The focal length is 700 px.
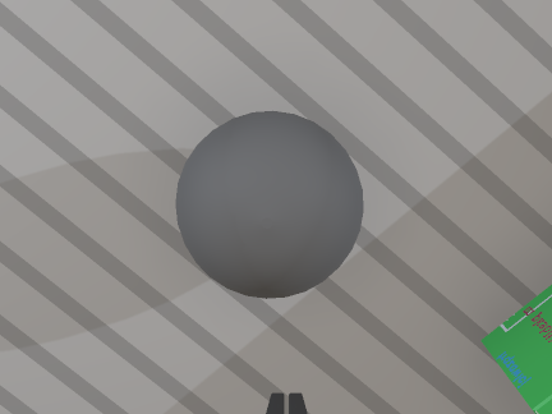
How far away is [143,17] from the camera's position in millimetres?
273

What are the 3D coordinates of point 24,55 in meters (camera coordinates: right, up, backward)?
(-0.098, 0.059, -0.276)

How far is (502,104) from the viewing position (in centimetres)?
27.6

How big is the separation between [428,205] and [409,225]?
11mm

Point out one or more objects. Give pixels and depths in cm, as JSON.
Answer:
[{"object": "ball", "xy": [268, 205], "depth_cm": 21.7}]

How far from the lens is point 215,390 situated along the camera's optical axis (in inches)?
11.77

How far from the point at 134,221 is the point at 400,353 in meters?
0.124

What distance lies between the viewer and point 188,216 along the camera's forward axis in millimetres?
231

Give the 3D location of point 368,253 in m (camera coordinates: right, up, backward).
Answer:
(0.038, -0.019, -0.287)

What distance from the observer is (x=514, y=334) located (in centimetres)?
27.7

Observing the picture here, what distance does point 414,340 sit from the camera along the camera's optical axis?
0.963 ft

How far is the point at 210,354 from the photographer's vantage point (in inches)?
11.66

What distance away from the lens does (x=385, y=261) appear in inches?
11.33
